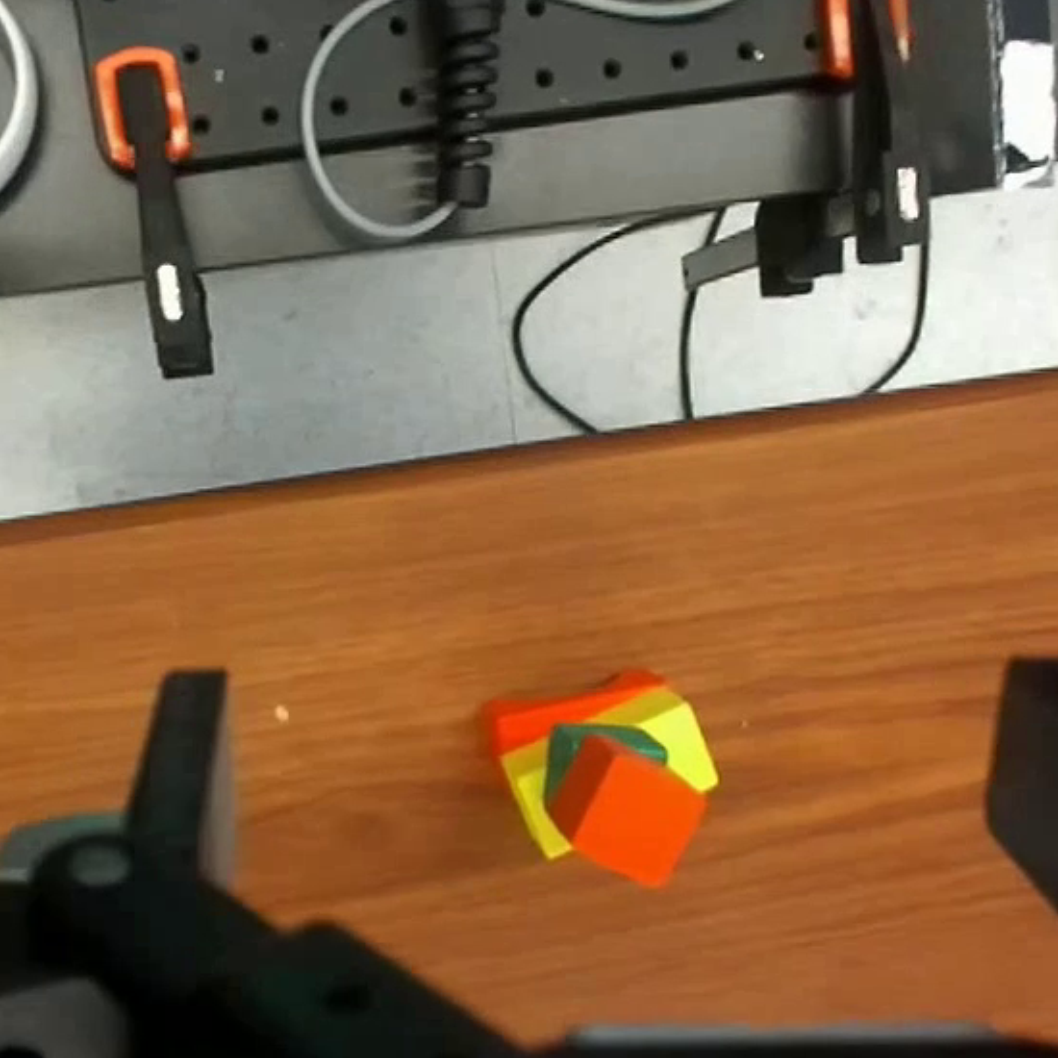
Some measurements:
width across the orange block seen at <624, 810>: 4 cm
